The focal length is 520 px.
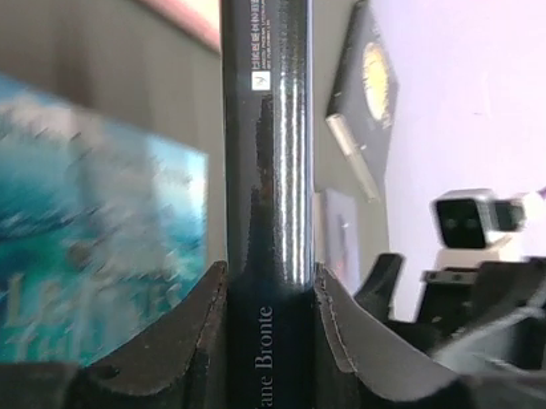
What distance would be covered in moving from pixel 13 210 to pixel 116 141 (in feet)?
0.22

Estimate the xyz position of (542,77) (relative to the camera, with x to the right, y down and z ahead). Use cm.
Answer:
(37.4, -17.6, 71.8)

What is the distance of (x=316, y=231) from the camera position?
0.43m

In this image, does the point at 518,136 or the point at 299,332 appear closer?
the point at 299,332

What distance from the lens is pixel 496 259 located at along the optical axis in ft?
1.24

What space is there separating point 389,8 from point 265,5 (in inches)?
30.81

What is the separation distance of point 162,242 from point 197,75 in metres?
0.14

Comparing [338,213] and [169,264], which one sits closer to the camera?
[169,264]

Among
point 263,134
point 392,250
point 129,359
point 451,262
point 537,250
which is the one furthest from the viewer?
point 392,250

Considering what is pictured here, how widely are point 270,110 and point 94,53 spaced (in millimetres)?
201

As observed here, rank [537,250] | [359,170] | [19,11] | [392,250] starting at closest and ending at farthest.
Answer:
[19,11], [359,170], [537,250], [392,250]

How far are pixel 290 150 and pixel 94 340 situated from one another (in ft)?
0.53

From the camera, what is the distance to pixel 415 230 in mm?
794

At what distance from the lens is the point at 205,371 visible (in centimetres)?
8.3

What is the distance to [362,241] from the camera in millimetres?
625

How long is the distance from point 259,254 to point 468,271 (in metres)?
0.30

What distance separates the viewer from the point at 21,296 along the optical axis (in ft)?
0.66

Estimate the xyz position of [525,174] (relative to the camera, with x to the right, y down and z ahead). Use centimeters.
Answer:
(35.3, -4.2, 72.5)

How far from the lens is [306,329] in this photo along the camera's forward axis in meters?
0.12

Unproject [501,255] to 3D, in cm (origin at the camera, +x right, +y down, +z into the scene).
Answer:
(16.7, 3.7, 37.9)

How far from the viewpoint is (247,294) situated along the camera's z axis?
0.376ft

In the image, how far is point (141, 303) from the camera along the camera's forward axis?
259 mm

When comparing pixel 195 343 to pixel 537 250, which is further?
pixel 537 250
